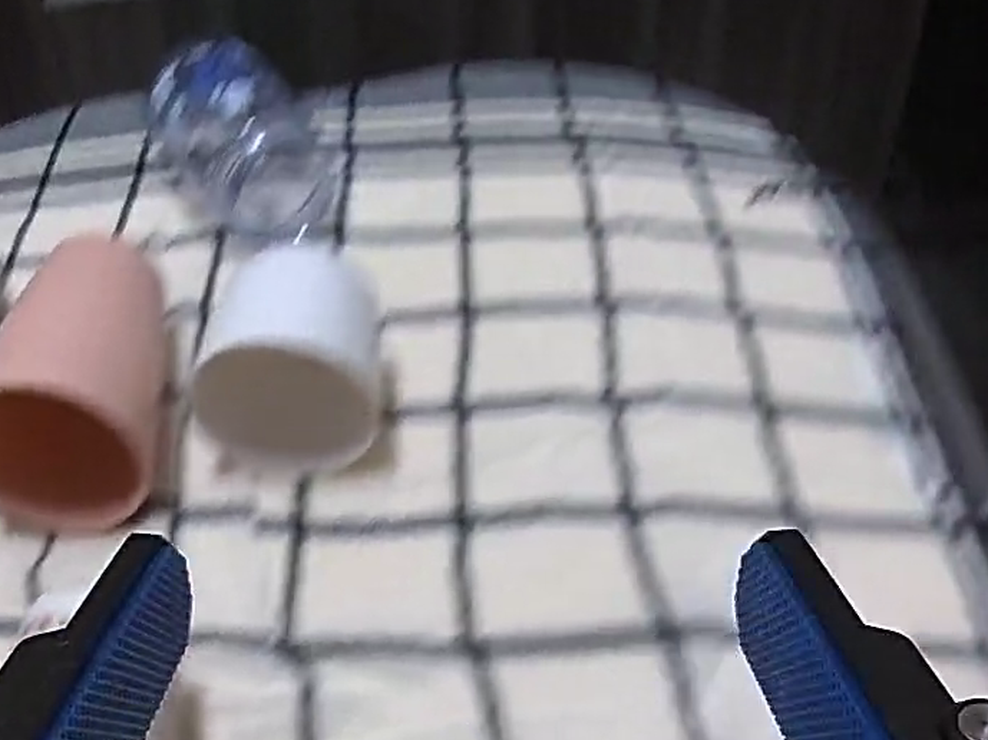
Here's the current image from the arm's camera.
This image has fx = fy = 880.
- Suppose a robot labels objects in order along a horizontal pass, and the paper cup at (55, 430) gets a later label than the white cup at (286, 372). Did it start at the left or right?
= right
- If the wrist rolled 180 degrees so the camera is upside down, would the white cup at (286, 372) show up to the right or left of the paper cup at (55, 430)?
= left
